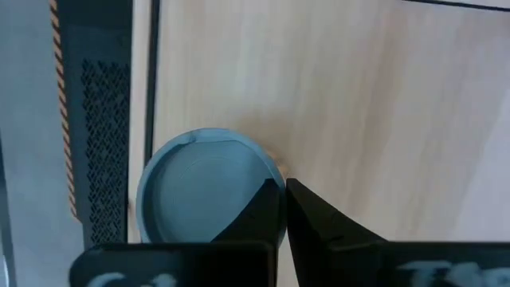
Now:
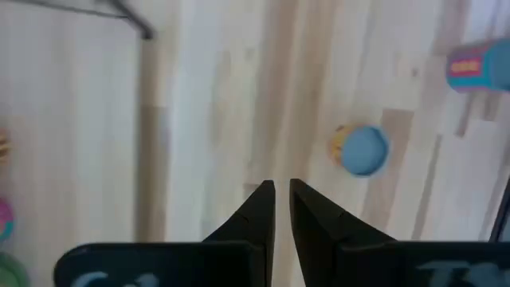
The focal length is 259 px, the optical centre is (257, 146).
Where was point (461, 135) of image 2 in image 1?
out of view
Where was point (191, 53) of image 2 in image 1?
out of view
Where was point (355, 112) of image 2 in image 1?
out of view
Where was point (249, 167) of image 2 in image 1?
out of view
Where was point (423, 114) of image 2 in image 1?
out of view
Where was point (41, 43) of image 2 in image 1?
[355, 49]
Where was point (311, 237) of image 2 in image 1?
on the gripper
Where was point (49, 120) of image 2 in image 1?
[335, 166]
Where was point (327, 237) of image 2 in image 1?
on the gripper
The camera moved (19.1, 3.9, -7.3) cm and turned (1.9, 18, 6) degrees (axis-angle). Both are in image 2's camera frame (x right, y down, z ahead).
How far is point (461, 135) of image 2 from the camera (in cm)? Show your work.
In image 1: out of view, so can't triangulate
Depth by eye ≈ 36.4 cm
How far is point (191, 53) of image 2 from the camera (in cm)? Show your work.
In image 1: out of view, so can't triangulate
Depth by eye ≈ 28.8 cm
